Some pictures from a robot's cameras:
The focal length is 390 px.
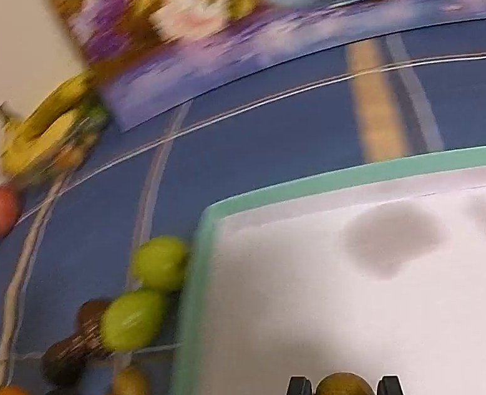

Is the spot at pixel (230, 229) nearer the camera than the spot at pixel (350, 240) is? No
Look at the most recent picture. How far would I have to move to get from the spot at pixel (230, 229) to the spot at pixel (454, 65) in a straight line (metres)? 0.224
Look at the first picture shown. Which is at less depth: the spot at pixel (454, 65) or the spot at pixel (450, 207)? spot at pixel (450, 207)
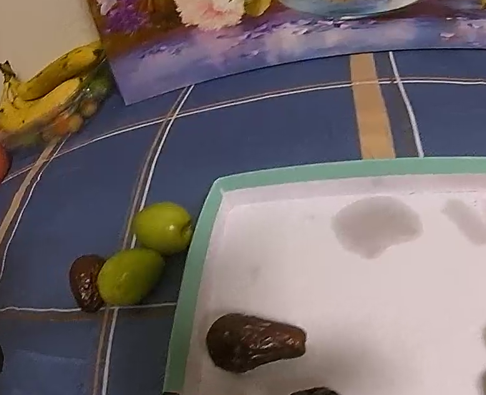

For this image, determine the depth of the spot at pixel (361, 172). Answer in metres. 0.251
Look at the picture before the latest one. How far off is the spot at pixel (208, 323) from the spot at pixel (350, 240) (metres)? 0.099
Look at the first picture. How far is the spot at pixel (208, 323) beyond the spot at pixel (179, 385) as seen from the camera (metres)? 0.035
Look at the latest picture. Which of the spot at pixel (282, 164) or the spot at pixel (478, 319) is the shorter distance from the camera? spot at pixel (478, 319)
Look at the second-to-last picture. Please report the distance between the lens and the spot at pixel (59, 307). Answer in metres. 0.346
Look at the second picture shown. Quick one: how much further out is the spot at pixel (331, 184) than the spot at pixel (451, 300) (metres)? 0.073
